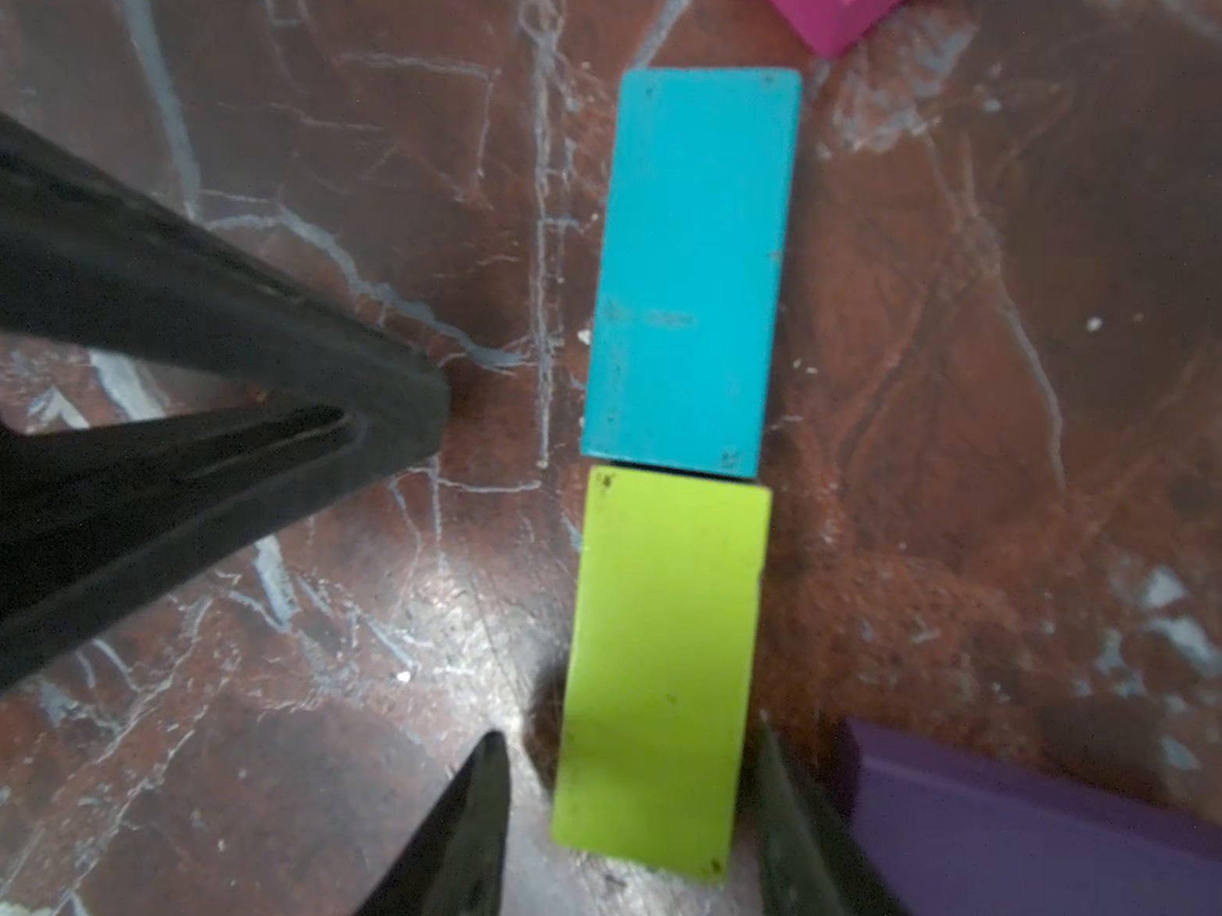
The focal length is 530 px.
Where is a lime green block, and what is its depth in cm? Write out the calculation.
Location: (672, 533)
Edge pixels: (569, 663), (749, 683)
Apparent size = sqrt((749 - 569)**2 + (683 - 663)**2) = 181 px
Real size ~ 2.9 cm
Depth = focal length * real size / apparent size = 530 * 2.9 / 181 = 8.5 cm
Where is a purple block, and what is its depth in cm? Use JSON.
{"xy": [985, 839], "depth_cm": 7.9}
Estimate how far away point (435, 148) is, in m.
0.108
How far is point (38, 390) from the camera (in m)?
0.124
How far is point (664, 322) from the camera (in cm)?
8.6
